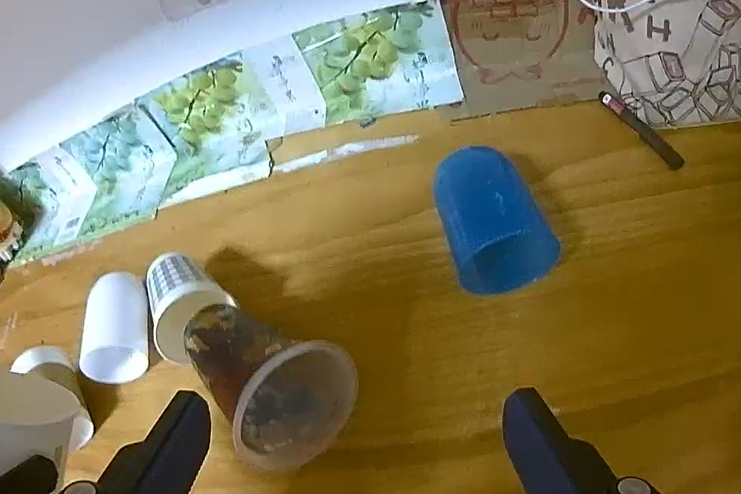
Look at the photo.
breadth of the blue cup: 64 mm
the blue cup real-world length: 109 mm
